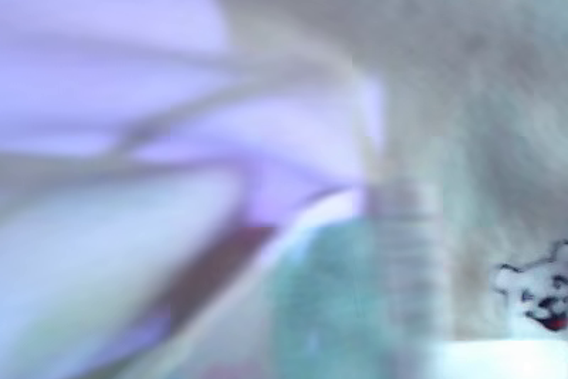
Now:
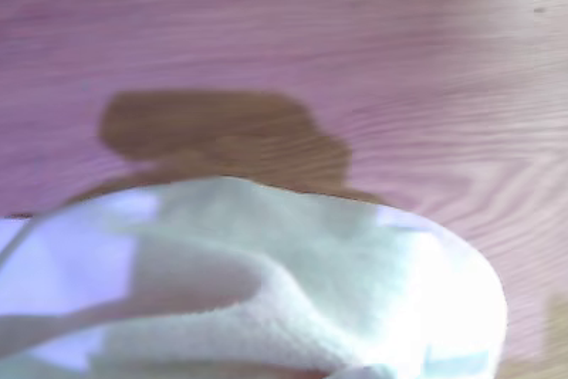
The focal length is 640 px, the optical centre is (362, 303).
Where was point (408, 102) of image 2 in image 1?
out of view
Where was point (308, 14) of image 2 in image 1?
out of view
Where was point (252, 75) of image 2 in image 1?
out of view
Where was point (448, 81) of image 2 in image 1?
out of view
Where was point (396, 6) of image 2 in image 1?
out of view
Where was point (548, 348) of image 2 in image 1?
out of view
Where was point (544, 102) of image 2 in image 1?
out of view
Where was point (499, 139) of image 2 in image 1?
out of view
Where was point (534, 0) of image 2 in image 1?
out of view
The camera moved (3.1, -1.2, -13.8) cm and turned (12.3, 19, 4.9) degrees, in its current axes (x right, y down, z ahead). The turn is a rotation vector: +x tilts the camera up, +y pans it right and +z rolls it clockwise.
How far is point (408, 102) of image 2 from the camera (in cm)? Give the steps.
Same point in image 1: out of view, so can't triangulate
Depth ≈ 34.3 cm
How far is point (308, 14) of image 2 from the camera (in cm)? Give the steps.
Same point in image 1: out of view, so can't triangulate
Depth ≈ 33.6 cm
